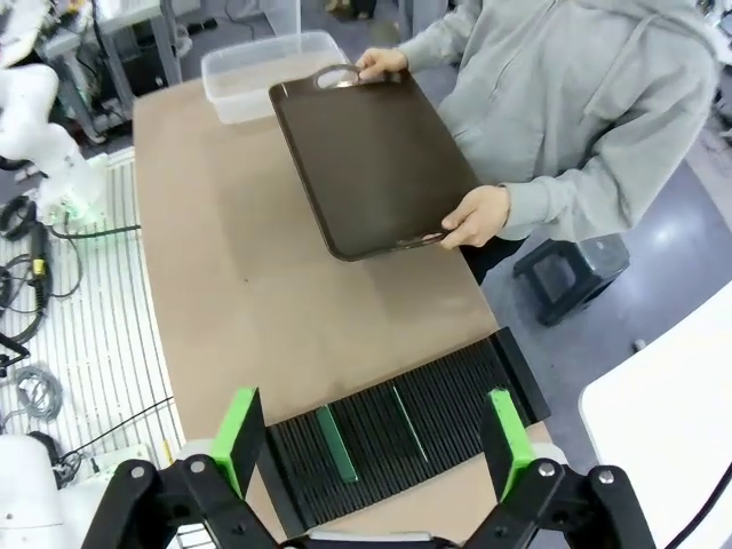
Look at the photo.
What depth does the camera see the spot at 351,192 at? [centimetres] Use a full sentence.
The spot at 351,192 sits 64.2 centimetres from the camera.
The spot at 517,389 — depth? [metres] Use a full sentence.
Relative to the camera, the spot at 517,389 sits at a depth of 0.667 metres.
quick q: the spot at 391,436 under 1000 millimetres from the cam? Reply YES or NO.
YES
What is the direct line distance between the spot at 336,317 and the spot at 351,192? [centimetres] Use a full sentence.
The 3D distance between the spot at 336,317 and the spot at 351,192 comes to 22.1 centimetres.
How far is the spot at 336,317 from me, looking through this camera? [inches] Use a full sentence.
The spot at 336,317 lies at roughly 28.3 inches from the camera.
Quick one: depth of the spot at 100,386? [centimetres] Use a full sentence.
The distance from the camera to the spot at 100,386 is 74.4 centimetres.
